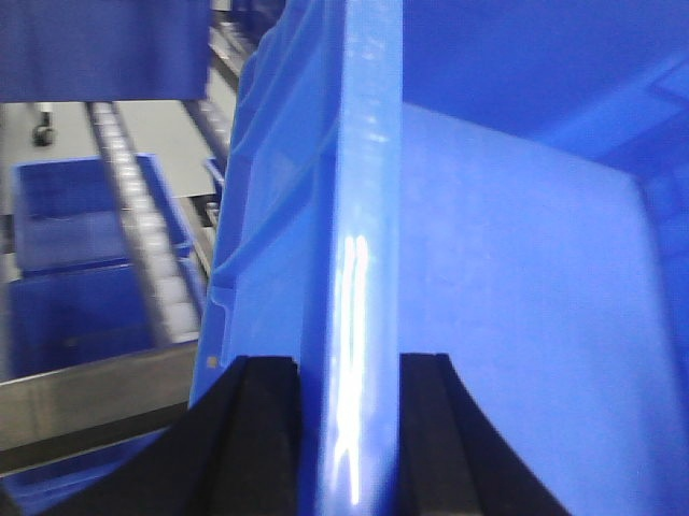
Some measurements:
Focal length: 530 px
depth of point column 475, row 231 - 32 cm
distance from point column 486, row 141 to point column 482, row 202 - 4 cm
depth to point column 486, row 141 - 35 cm
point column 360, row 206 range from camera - 11 cm
